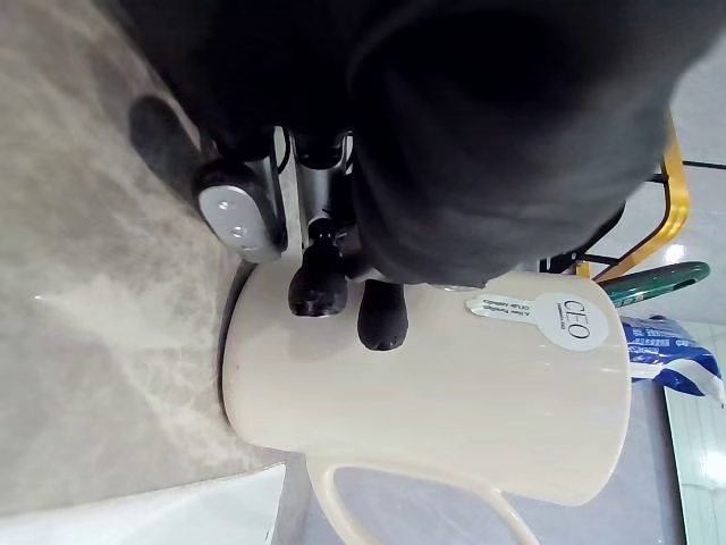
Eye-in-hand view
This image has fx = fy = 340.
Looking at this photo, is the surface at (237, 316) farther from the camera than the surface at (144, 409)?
yes
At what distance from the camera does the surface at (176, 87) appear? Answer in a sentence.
The camera depth at the surface at (176, 87) is 6.8 centimeters.
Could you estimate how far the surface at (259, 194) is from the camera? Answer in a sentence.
The picture puts the surface at (259, 194) at a depth of 8.1 centimeters.
